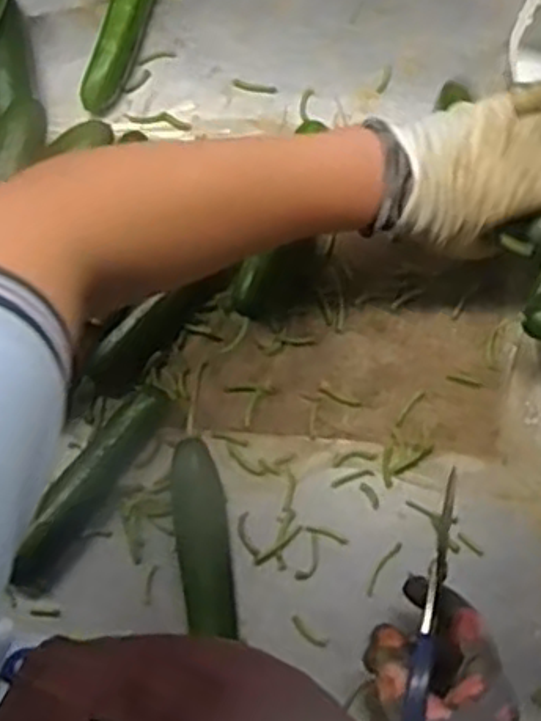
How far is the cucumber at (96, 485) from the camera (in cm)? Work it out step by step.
Edges: (156, 387), (12, 584)
Physical size: about 15.1 cm
Size in the image = sqrt((156 - 12)^2 + (584 - 387)^2) = 244 px
Focal length: about 890 px
Depth = focal length * physical size / size in the image = 890 * 15.1 / 244 = 55.1 cm
